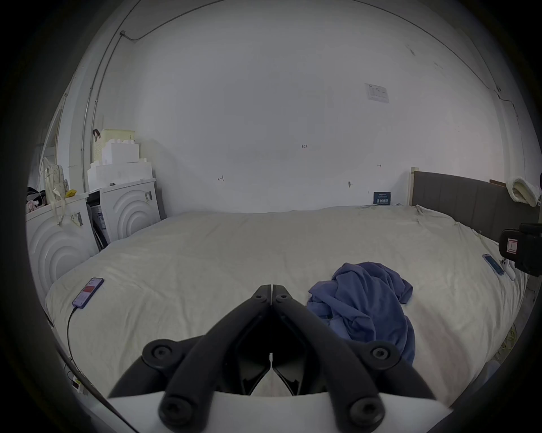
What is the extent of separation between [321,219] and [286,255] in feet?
1.41

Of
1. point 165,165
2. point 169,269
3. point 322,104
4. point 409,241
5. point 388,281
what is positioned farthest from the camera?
point 165,165

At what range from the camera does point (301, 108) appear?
982mm

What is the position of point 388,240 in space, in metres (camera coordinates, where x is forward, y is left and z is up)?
(0.540, -0.482, -0.097)

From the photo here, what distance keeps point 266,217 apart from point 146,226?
3.110ft

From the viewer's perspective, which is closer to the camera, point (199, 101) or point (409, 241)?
point (409, 241)

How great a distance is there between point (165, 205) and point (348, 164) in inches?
63.37

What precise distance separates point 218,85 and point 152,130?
751mm

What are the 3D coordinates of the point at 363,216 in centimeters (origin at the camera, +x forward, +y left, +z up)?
(85.7, -55.1, 0.1)

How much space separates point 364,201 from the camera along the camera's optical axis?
1130mm

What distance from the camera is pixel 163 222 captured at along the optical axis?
93.9 cm

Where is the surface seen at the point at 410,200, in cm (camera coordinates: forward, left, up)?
(99.9, -116.6, 14.3)

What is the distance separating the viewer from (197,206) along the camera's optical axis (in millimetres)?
1263

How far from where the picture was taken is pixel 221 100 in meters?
1.00

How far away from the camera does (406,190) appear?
105.5 centimetres

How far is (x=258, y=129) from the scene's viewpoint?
1.06 meters

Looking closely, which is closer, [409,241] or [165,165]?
[409,241]

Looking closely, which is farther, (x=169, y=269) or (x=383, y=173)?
(x=383, y=173)

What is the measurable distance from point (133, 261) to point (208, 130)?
1.06 metres

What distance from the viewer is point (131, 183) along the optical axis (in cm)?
85.1

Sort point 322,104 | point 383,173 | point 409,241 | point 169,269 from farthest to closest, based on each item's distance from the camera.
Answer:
point 383,173 > point 322,104 > point 409,241 > point 169,269

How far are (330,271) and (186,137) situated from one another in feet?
4.53

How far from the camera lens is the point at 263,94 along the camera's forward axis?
3.182 ft
